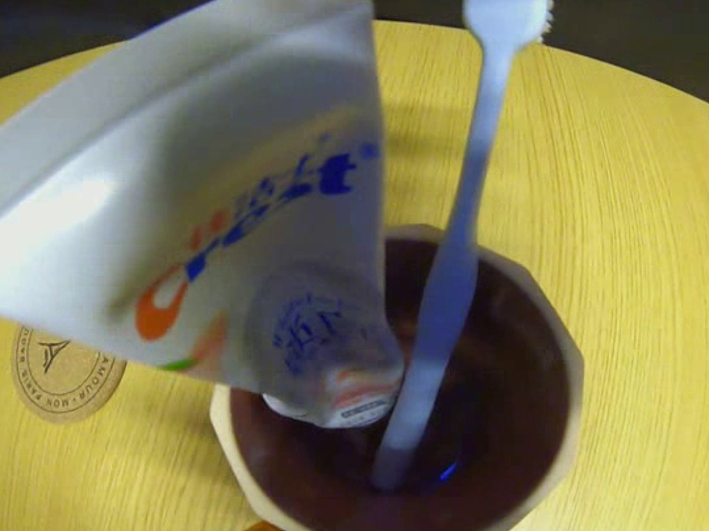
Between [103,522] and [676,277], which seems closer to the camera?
[103,522]

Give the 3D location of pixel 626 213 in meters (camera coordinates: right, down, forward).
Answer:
(0.155, -0.040, 0.206)

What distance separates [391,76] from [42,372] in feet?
0.998

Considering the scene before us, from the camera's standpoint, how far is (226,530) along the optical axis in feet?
0.484

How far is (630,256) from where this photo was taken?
19.4 cm

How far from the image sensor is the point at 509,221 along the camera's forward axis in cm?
20.8

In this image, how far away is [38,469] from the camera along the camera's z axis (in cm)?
16.1

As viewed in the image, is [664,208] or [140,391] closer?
[140,391]

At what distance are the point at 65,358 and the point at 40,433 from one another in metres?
0.053

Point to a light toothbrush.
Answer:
(461,226)

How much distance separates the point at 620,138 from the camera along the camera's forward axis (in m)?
0.232

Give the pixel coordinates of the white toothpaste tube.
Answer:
(178, 200)

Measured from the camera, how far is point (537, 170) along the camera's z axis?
0.729ft

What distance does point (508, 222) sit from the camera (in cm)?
20.8

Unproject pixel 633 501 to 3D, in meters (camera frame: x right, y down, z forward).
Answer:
(0.135, 0.118, 0.137)

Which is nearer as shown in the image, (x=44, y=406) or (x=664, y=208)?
(x=44, y=406)

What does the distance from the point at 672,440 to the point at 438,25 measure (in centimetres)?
36.1

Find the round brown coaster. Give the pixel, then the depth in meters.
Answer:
(67, 373), 0.187 meters

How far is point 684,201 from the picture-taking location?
0.209 metres

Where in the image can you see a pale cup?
(566,404)

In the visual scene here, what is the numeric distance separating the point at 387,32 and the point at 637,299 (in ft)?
0.910
